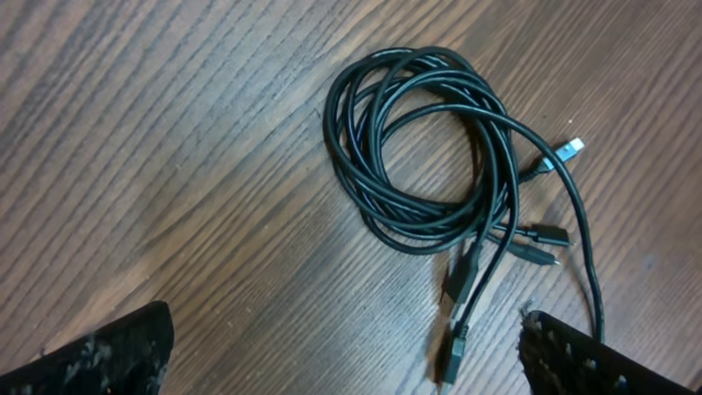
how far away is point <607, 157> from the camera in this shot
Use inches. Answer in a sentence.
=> The depth of point <607, 157> is 9.3 in.
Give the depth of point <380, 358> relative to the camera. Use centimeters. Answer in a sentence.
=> The camera sees point <380, 358> at a depth of 22.1 cm.
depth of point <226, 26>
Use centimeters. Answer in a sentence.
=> In camera coordinates, point <226, 26> has a depth of 18.7 cm.
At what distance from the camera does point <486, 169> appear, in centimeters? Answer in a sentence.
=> In camera coordinates, point <486, 169> has a depth of 20.9 cm.
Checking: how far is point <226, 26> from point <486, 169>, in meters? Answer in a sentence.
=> The 3D distance between point <226, 26> and point <486, 169> comes to 0.164 m.
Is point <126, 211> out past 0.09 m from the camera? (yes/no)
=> Yes
